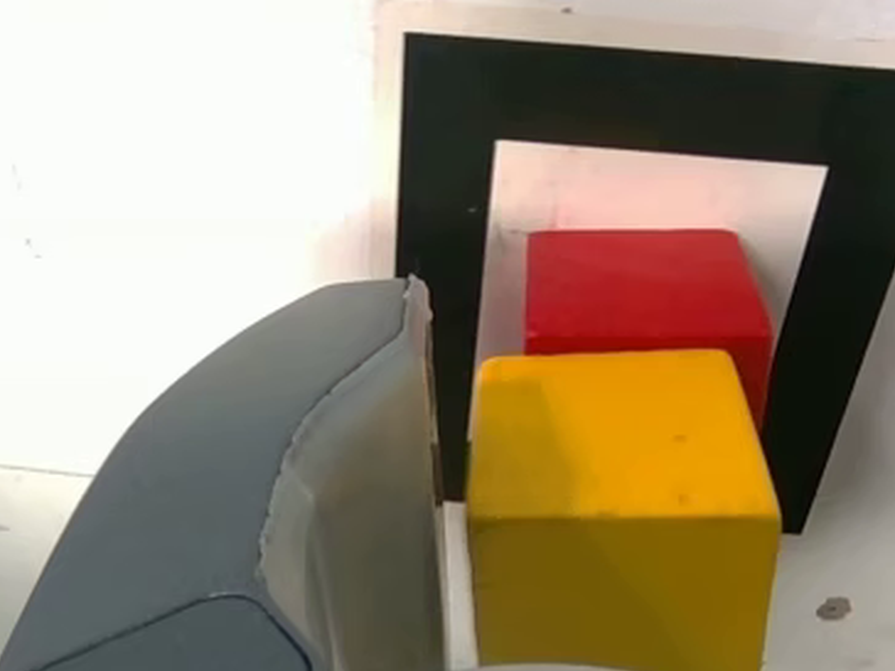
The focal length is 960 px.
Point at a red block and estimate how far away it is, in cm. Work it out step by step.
Pixel: (611, 288)
Edges: (527, 306), (770, 330)
Span in the image = √((770 − 527)² + (330 − 306)²) = 244 px
Real span ≈ 4.0 cm
Depth = focal length × real span ÷ span in the image = 960 × 4.0 ÷ 244 = 15.7 cm
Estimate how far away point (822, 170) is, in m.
0.176
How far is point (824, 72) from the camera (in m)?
0.167
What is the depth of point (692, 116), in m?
0.173
